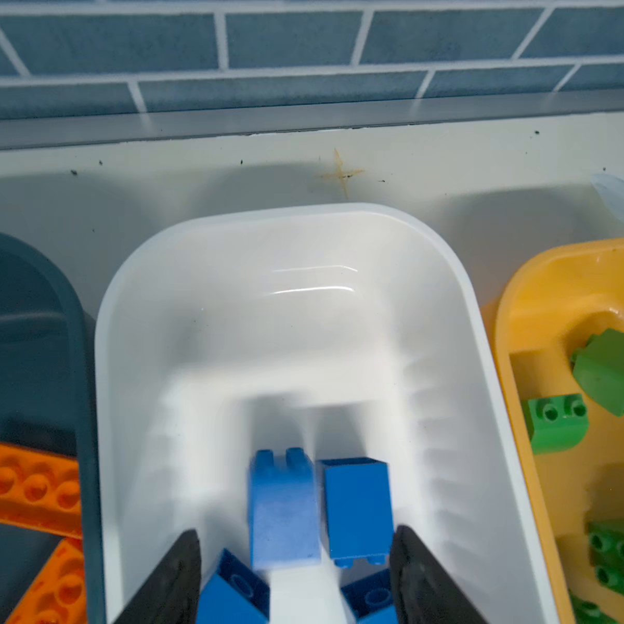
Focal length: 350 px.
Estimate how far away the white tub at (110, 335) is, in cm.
13.8
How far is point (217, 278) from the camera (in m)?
0.18
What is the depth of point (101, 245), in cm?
21.3
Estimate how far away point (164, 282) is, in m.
0.17
